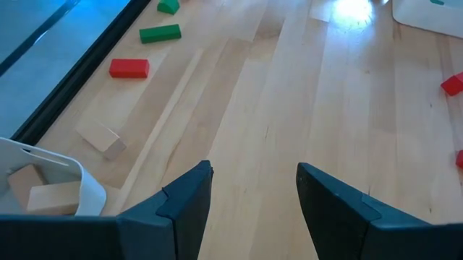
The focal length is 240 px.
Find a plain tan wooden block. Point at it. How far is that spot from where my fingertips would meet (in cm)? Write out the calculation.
Where the fingertips would meet: pixel (255, 173), depth ≈ 11.0 cm
Plain tan wooden block: pixel (95, 133), depth ≈ 32.1 cm
Ahead = object depth − fingertip depth = 32.1 − 11.0 = 21.1 cm
Right of the fingertips ≈ -20.0 cm
Down from the fingertips ≈ -1.8 cm
Total distance = √(ahead² + right² + down²) = √(21.1² + (-20.0)² + (-1.8)²) = 29.1 cm
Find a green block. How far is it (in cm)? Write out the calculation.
Pixel: (166, 32)
Edge pixels: (140, 36), (180, 31)
Size in pixels = √((180 − 140)² + (36 − 31)²) = 40 px
Real size ≈ 7.4 cm
Distance from the camera = focal length × real size / size in pixels = 240 × 7.4 / 40 = 44.4 cm
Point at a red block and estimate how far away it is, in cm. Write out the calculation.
Pixel: (127, 68)
Edge pixels: (110, 68), (148, 68)
Size in pixels = 148 − 110 = 38 px
Real size ≈ 6.3 cm
Distance from the camera = focal length × real size / size in pixels = 240 × 6.3 / 38 = 39.8 cm
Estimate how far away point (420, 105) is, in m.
0.421
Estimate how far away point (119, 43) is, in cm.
44.1
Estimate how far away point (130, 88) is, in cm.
39.4
